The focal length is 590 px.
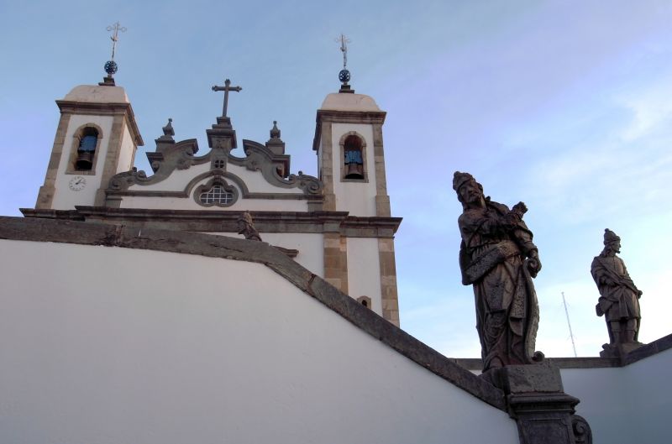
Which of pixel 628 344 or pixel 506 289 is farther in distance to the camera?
pixel 628 344

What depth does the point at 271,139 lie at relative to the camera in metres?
17.4

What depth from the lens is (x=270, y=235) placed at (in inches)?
575

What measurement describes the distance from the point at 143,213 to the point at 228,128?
3839 millimetres

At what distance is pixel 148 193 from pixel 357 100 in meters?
6.99

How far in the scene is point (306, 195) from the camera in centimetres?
1559

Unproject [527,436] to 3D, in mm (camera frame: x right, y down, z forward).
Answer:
(1423, 1594, 4422)

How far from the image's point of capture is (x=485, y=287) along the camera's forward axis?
16.4 ft

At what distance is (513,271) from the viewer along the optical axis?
16.3 feet

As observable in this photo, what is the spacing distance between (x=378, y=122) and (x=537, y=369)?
1378 centimetres

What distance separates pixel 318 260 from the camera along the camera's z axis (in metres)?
14.3

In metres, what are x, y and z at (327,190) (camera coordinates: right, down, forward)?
(-0.24, -0.85, 16.19)

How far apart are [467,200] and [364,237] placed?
966 cm

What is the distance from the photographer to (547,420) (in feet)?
14.7

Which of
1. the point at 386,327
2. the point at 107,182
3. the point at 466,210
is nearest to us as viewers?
the point at 386,327

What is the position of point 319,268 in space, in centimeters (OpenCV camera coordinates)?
(-39, 111, 1423)

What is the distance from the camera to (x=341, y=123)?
17.7 m

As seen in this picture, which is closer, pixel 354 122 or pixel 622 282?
pixel 622 282

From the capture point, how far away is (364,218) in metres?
15.3

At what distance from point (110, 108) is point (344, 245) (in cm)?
841

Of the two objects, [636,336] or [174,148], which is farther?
[174,148]

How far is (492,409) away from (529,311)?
85cm

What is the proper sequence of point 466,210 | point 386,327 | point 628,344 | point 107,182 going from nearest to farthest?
point 386,327
point 466,210
point 628,344
point 107,182
